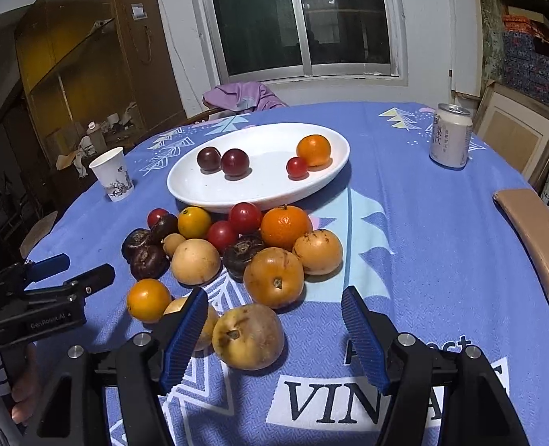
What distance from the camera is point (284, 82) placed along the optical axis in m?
1.278

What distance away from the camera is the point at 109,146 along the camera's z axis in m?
1.107

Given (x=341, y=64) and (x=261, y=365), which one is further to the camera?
(x=341, y=64)

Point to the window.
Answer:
(301, 13)

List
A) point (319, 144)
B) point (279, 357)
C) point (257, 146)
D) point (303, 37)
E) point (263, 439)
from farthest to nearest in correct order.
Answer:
1. point (303, 37)
2. point (257, 146)
3. point (319, 144)
4. point (279, 357)
5. point (263, 439)

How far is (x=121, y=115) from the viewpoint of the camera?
1.359 m

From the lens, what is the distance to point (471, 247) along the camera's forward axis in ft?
0.600

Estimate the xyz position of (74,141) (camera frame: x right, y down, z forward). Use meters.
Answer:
(-1.539, -0.636, 1.364)

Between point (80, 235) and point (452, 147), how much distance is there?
0.590 meters

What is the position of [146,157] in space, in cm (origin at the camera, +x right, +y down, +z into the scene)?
(-31.6, -16.3, 53.9)

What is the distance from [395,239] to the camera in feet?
0.699

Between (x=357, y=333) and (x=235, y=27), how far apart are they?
5.562 feet

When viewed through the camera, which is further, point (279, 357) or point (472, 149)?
point (472, 149)

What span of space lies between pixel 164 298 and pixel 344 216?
0.626 ft

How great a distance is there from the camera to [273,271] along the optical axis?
168 millimetres

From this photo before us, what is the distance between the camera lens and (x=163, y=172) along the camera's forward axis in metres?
0.439

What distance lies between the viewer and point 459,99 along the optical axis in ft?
3.355

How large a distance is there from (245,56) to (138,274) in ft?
5.099
